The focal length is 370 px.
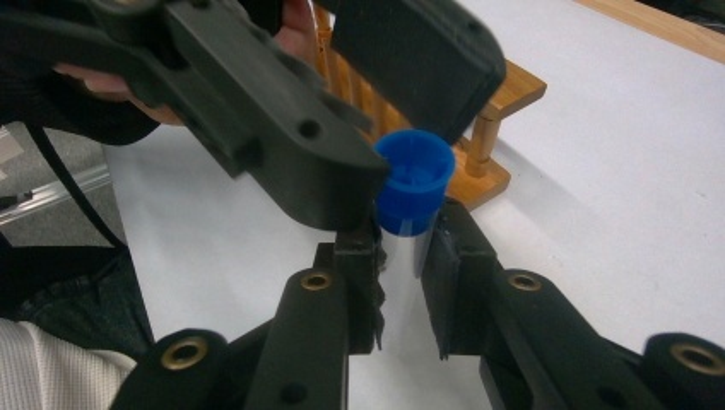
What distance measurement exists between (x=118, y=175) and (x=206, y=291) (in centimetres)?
13.7

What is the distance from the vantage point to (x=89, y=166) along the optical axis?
1.202 metres

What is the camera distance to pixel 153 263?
0.778 ft

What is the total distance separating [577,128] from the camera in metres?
0.294

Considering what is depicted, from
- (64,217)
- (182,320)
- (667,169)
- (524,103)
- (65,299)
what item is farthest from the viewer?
(64,217)

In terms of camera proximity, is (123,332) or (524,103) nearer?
(524,103)

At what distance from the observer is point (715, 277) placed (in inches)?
8.41

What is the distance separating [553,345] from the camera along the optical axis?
2.04 inches

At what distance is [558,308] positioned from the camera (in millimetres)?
61

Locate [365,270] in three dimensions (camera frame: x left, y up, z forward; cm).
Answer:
(-0.1, -1.3, 7.5)

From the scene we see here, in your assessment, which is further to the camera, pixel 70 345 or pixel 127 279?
pixel 127 279

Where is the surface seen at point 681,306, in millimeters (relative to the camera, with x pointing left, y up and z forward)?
(-177, -57, 204)

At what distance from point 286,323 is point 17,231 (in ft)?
4.628

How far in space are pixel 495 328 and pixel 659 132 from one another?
1.010ft

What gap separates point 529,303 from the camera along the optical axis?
2.48 inches

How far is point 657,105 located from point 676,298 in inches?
7.14

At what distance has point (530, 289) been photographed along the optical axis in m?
0.068

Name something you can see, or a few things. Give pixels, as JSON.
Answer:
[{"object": "clear tube", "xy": [402, 234]}]
